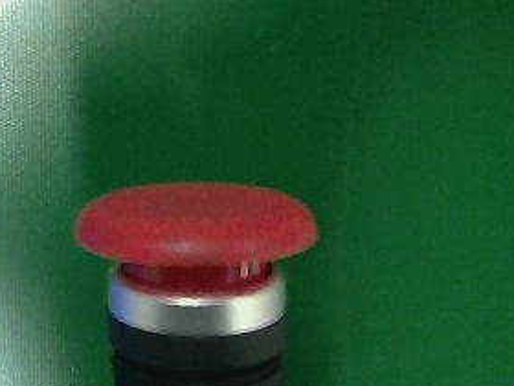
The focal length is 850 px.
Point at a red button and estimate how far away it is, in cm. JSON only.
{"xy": [193, 223], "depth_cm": 14.1}
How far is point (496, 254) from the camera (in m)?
0.234
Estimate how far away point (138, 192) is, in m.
0.160
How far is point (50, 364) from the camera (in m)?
0.241
